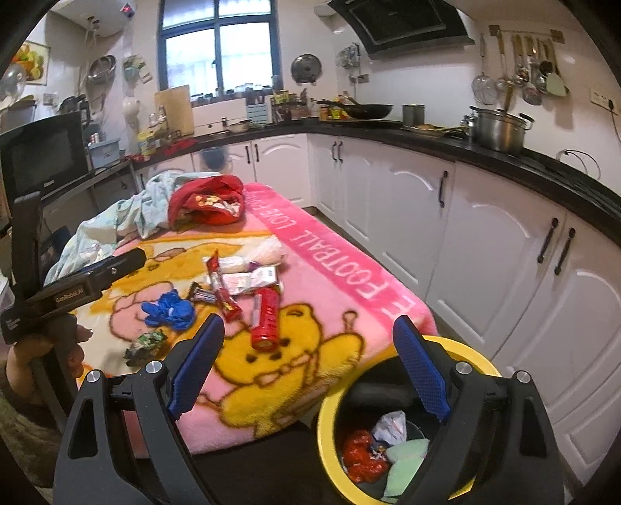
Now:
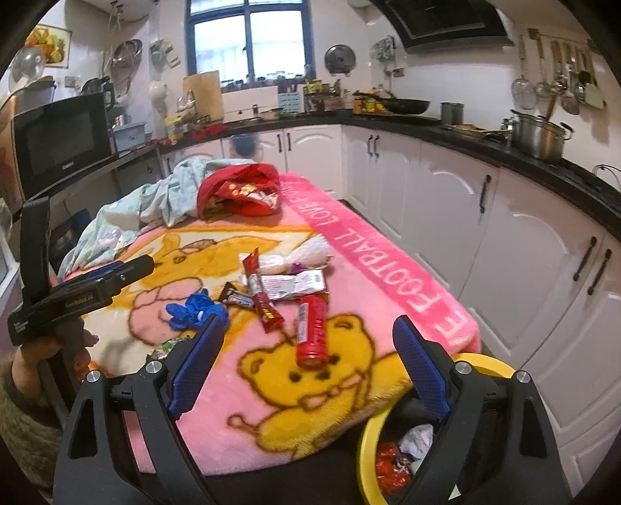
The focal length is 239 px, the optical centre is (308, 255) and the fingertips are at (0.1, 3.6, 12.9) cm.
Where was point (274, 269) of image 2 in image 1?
[234, 268]
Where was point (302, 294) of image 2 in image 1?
[256, 287]
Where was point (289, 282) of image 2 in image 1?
[246, 278]
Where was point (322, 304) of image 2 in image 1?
[274, 295]
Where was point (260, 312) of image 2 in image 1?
[221, 305]
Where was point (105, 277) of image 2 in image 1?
[96, 271]
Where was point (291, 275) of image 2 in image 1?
[248, 272]
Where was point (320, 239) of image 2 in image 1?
[274, 239]
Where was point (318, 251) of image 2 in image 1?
[272, 250]
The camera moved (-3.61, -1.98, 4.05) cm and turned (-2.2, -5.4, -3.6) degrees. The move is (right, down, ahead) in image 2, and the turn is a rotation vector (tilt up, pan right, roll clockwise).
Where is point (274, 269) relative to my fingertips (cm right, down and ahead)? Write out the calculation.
Match in image 1: (234, 268)
Lens distortion: too large to triangulate
Depth by eye: about 35.3 cm
Right of the camera = (x - centre x) * depth / focal length = (274 - 308) * 35.3 / 239 = -5.0 cm
Down from the camera = (y - centre y) * depth / focal length = (269 - 255) * 35.3 / 239 = 2.1 cm
Offset = (right, down, depth) - fingertips = (-5.0, 2.1, 35.3) - (0.1, 3.6, 12.9) = (-5.1, -1.5, 22.4) cm
Between the fingers? no
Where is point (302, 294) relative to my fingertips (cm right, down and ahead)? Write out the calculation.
Match in image 1: (256, 287)
Lens distortion: small
With the camera's turn undone = (256, 287) rotated by (2.2, 5.4, 3.6) degrees = (278, 275)
Parallax in x = 278 - 302 = -24 px
Pixels from centre = 278 - 308 = -30 px
Depth = (focal length * move right - pixels from centre * move ahead) / parallax = (239 * (-3.61) - (-30) * 4.05) / (-24) = (-862.79 - (-121.5)) / (-24) = -741.29 / (-24) = 30.9 cm
Right of the camera = (x - centre x) * depth / focal length = (302 - 308) * 30.9 / 239 = -0.8 cm
Down from the camera = (y - centre y) * depth / focal length = (294 - 255) * 30.9 / 239 = 5.0 cm
Offset = (right, down, depth) - fingertips = (-0.8, 5.0, 30.9) - (0.1, 3.6, 12.9) = (-0.9, 1.4, 18.0) cm
Between the fingers? no
